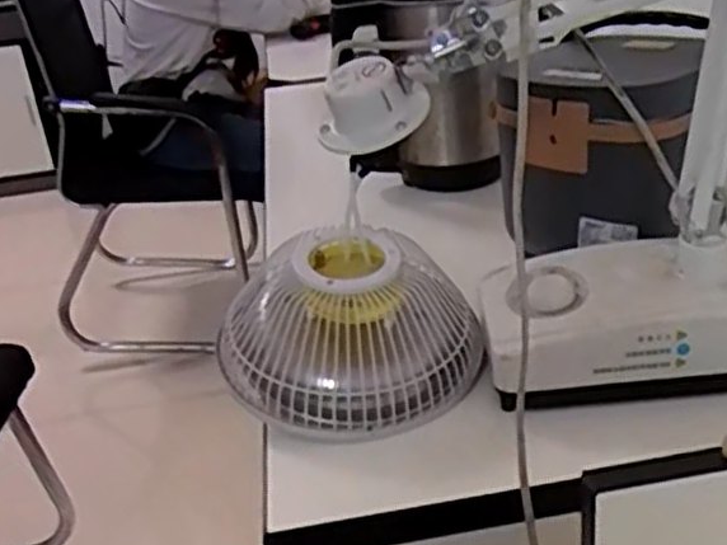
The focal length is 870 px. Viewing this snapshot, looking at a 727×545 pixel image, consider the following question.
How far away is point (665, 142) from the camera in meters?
0.665

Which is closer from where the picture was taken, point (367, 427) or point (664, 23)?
point (367, 427)

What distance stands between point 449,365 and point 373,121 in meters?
0.185

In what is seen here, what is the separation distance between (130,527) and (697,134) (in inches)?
76.02

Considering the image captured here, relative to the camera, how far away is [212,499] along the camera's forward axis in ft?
7.503

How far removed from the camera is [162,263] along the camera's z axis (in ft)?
9.476

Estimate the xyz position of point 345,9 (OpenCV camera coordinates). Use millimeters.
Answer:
(-20, -293, 961)

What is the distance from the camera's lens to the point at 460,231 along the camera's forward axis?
3.423 feet

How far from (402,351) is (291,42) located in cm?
170.5

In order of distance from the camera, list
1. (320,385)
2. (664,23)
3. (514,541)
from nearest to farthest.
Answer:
(514,541)
(320,385)
(664,23)

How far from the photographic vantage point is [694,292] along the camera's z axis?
0.604m

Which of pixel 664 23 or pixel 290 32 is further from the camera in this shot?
pixel 290 32

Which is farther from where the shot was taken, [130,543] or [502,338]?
[130,543]

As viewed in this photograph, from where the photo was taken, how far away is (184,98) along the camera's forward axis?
2.284 meters

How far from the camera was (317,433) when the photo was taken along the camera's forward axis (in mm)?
608

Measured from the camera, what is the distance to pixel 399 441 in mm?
607

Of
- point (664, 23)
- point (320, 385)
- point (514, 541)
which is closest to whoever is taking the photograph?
point (514, 541)

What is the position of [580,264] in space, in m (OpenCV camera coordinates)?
(0.171, -0.006, 0.676)

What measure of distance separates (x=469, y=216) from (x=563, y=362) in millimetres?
475

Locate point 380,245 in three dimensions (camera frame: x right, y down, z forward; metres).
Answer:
(0.013, -0.020, 0.647)

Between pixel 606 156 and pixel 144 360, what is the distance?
1.947m

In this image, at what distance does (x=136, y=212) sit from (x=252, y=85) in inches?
19.50

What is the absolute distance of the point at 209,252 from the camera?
9.198 feet
